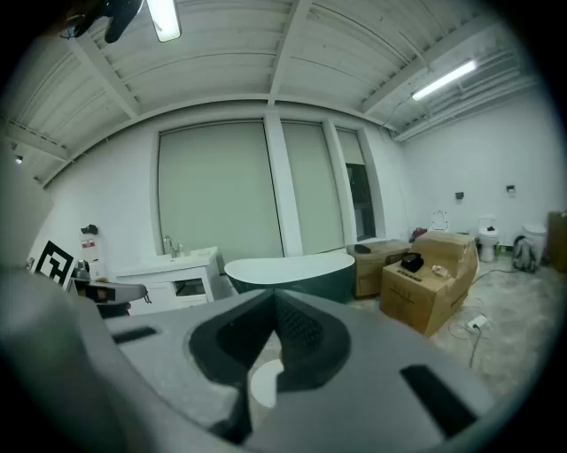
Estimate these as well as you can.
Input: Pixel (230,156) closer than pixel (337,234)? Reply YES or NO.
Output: YES
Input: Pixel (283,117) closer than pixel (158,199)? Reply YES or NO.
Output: NO
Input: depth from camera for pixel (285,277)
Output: Approximately 143 centimetres
